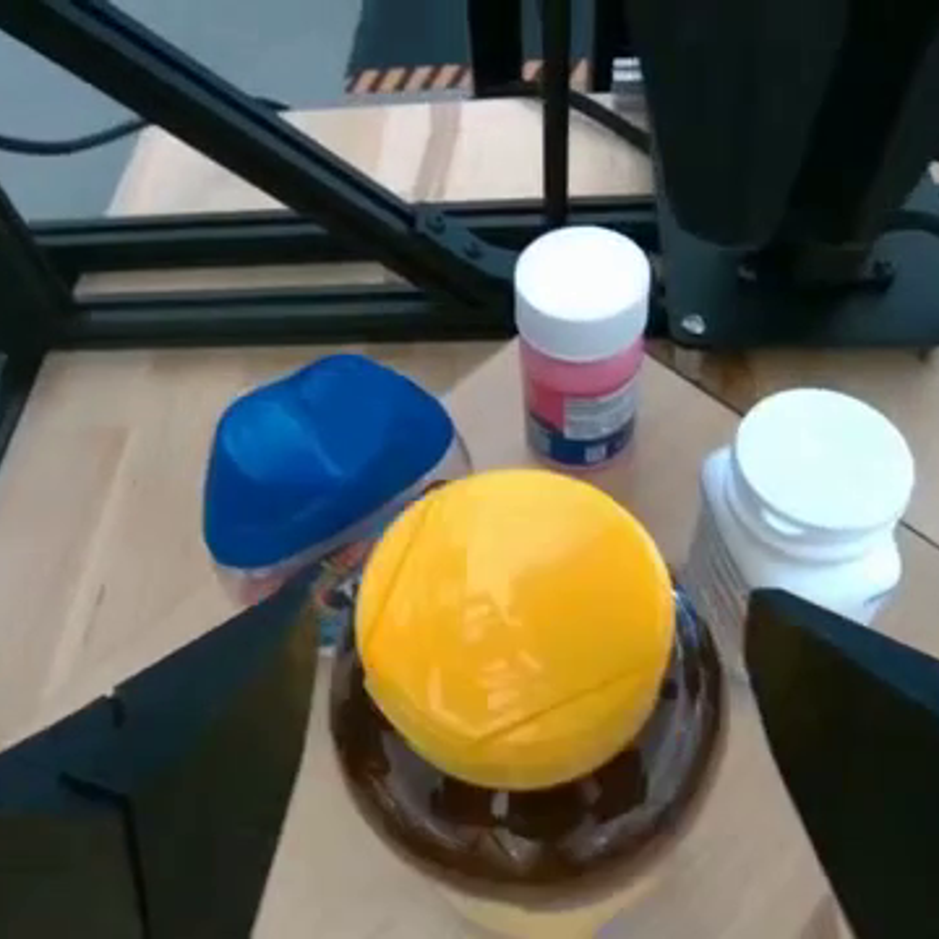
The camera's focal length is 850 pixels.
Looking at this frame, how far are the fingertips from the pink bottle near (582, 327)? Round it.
~15 centimetres.
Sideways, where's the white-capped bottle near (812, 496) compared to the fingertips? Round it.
Right 7 centimetres.
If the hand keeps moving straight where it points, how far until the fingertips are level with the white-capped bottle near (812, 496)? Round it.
~7 centimetres.
